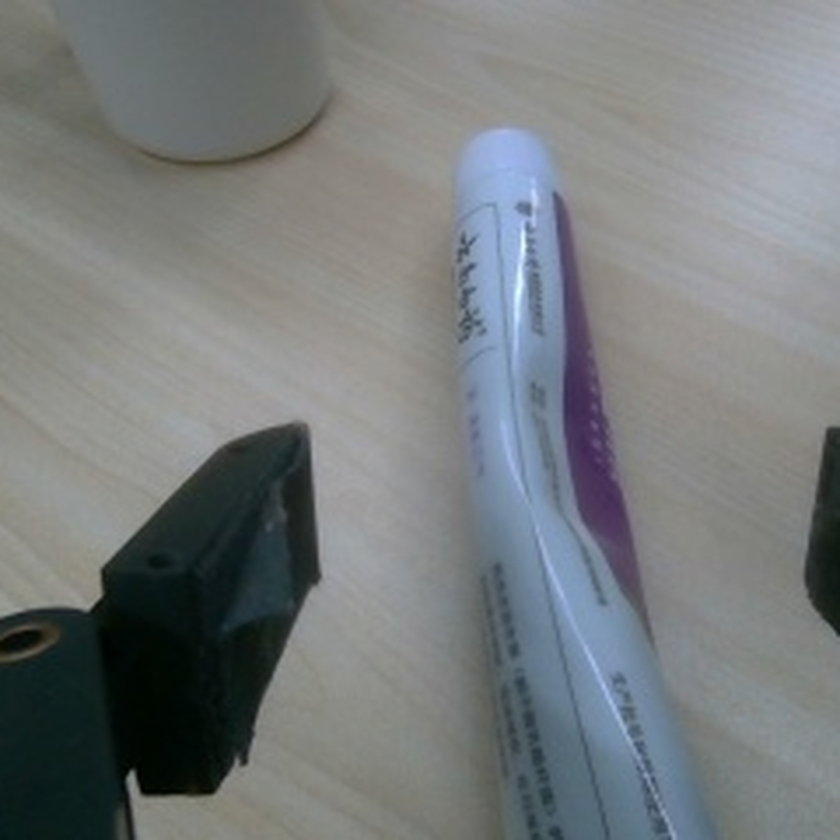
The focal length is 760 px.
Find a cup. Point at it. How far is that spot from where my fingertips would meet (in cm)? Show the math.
Where the fingertips would meet: at (552, 463), depth ≈ 11.2 cm
Cup: at (197, 61), depth ≈ 19.9 cm
Forward = object depth - fingertip depth = 19.9 - 11.2 = 8.7 cm
Right of the fingertips ≈ -8.6 cm
Down from the fingertips ≈ -10.1 cm
Straight-line distance = √(forward² + right² + down²) = √(8.7² + (-8.6)² + (-10.1)²) = 15.9 cm
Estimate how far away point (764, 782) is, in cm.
12.9
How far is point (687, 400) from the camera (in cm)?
17.6
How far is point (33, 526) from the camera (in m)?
0.157
